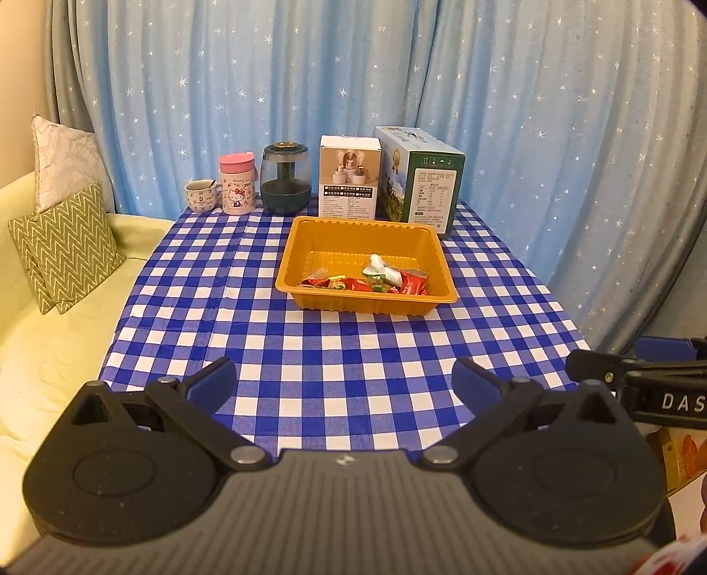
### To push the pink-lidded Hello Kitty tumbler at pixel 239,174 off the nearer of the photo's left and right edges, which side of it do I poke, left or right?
right

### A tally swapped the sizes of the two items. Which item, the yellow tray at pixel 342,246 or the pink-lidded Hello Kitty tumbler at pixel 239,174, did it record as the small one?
the yellow tray

